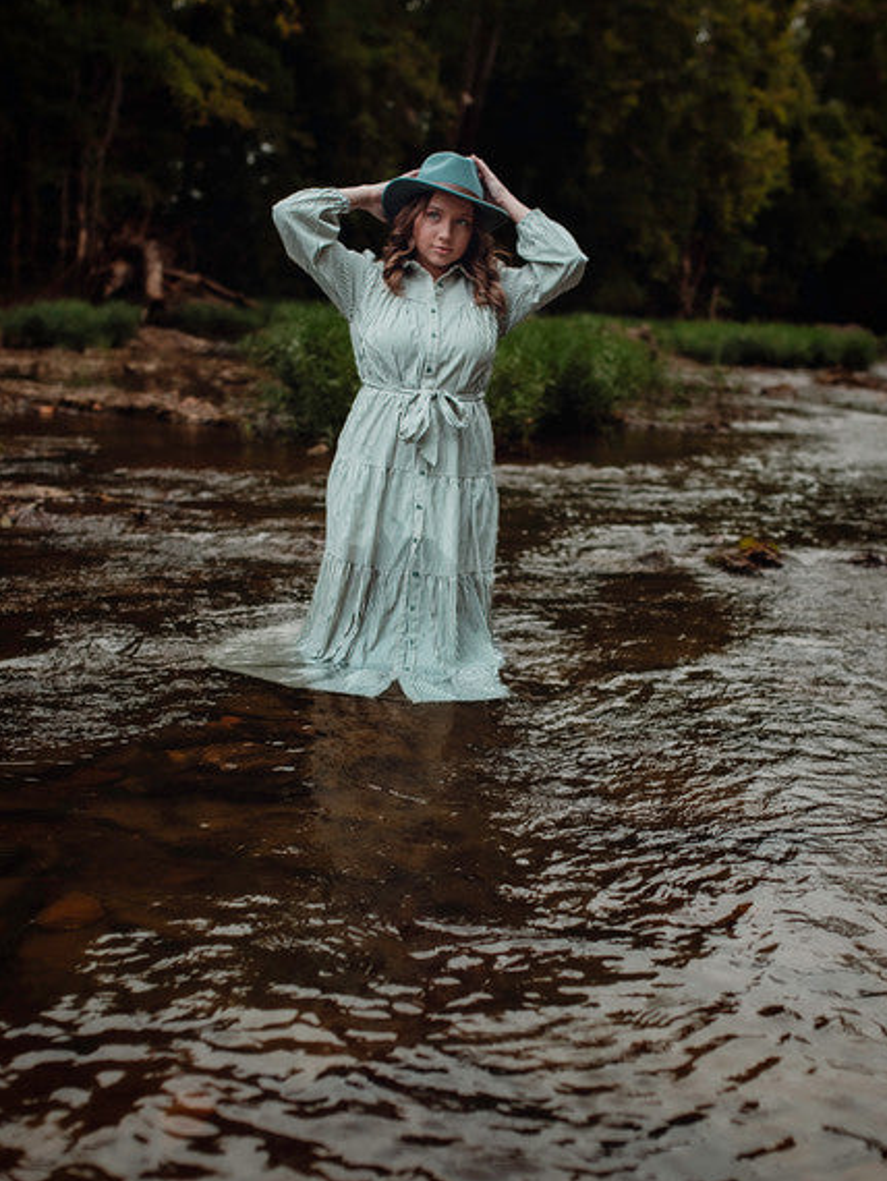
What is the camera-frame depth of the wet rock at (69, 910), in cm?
299.0
